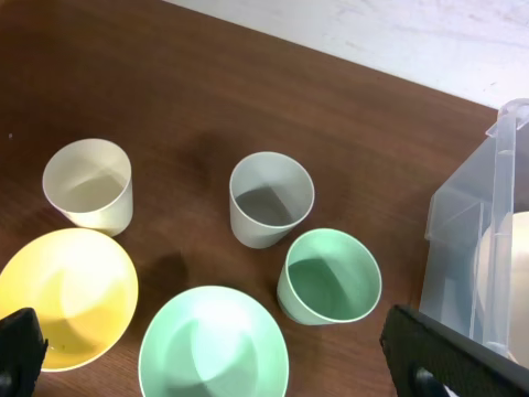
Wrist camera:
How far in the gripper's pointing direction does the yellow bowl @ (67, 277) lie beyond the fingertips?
21.2 cm

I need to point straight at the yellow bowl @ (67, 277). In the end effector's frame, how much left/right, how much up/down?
14.7 cm left, 15.2 cm down

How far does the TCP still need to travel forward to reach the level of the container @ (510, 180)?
17.0 cm

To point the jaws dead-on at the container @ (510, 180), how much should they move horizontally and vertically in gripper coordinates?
21.7 cm right, 3.0 cm down

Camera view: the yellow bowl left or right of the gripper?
Left

